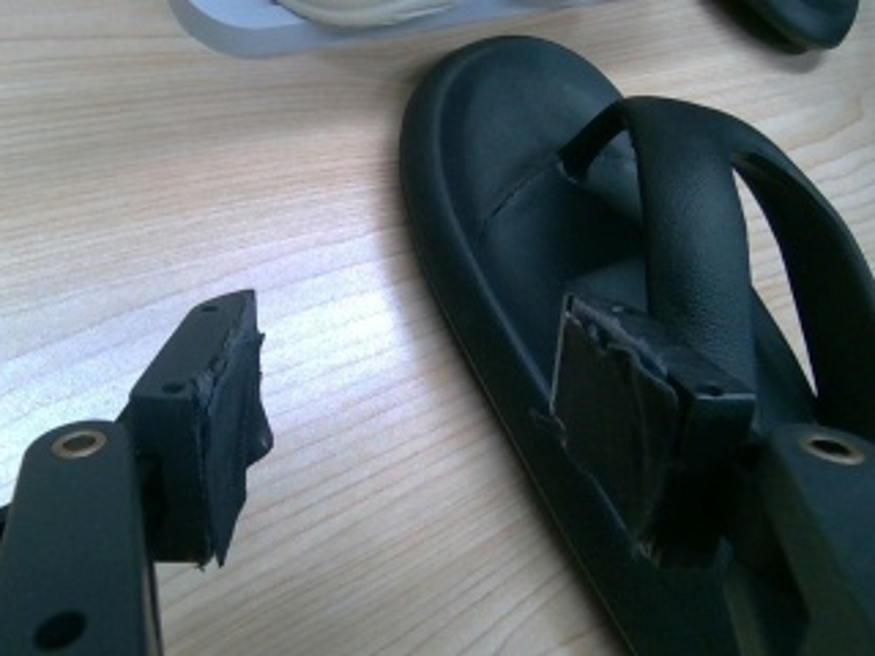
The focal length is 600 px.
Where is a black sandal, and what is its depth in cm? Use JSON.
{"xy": [581, 247], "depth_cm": 19.8}
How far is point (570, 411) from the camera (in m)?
0.104
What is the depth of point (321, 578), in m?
0.150
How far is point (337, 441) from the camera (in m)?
0.164
